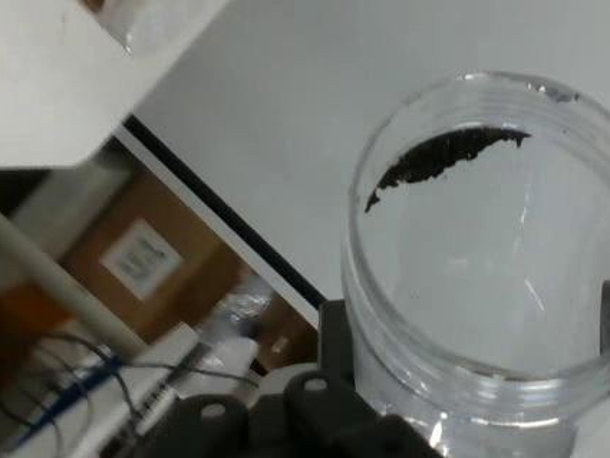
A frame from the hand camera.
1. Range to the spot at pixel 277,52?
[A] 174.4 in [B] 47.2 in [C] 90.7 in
[B]
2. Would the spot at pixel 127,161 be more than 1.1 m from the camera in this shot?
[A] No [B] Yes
[B]
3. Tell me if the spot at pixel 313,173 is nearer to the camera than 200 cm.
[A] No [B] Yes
[B]
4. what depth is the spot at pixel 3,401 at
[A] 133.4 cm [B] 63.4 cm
[A]
